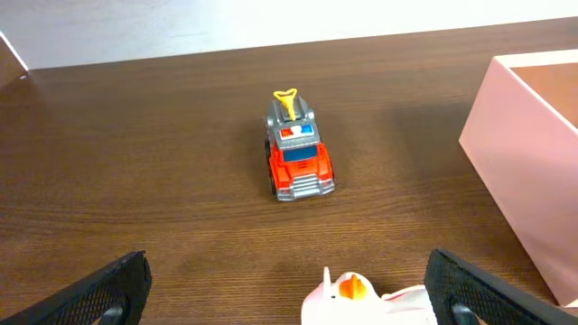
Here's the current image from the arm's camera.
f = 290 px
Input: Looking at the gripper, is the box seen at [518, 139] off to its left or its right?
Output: right
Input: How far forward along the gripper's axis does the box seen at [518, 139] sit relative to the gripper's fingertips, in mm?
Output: approximately 151mm
